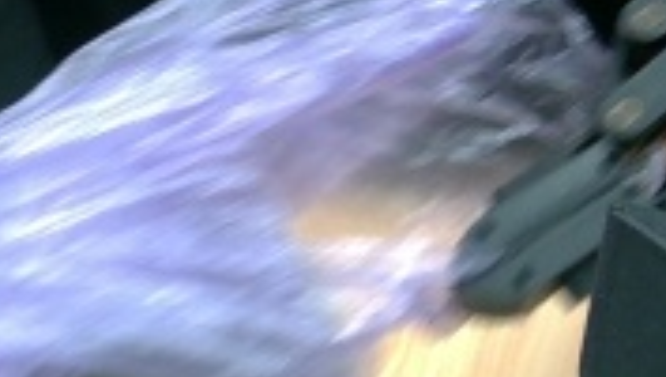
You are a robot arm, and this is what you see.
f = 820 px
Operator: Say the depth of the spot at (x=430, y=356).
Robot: 18.8 in.
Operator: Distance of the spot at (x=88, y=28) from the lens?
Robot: 61.1 in.
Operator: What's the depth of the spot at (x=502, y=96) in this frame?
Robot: 7.3 in.
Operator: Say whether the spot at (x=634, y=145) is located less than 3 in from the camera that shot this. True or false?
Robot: False.
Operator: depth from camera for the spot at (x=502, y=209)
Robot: 6.8 in.
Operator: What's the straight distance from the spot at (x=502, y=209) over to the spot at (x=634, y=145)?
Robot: 1.3 in.
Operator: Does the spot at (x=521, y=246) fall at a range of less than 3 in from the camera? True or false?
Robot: False.
